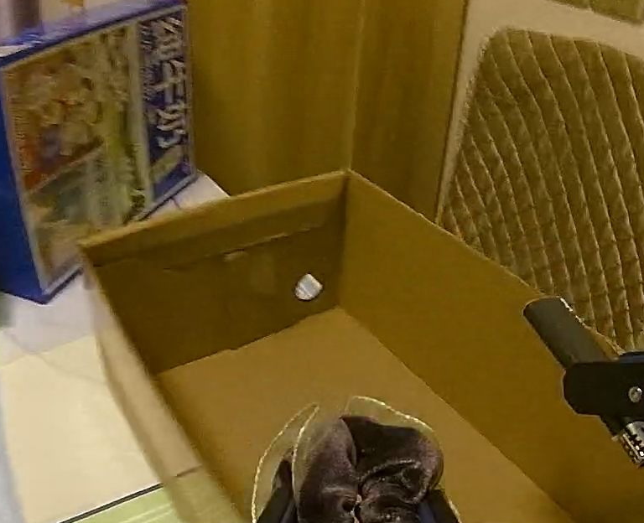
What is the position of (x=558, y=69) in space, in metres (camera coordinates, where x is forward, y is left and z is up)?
(0.762, -0.304, 0.262)

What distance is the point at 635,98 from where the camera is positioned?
674 mm

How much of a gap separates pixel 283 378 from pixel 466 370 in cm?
13.6

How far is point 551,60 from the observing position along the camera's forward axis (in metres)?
0.769

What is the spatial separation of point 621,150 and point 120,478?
0.658 metres

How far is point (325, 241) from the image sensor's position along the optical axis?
49.3 cm

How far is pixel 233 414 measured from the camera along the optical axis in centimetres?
43.0

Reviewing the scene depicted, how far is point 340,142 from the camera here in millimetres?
917

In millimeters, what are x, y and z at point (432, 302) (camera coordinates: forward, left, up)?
(431, -76, -28)

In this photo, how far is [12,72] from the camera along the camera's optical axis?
434 mm

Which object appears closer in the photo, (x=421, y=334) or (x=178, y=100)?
(x=421, y=334)

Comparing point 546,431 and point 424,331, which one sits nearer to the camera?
point 546,431

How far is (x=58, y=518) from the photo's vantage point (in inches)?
13.62

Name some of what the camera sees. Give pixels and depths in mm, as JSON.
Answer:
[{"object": "open cardboard box", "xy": [436, 272], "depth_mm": 417}, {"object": "dark velvet scrunchie", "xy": [366, 490], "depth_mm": 140}, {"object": "blue printed carton", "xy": [85, 138], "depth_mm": 541}]

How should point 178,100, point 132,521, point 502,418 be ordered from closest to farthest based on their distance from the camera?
1. point 132,521
2. point 502,418
3. point 178,100

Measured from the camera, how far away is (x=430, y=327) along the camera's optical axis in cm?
43.8

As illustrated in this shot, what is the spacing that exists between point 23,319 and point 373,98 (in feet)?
1.966

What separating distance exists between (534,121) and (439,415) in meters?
0.519
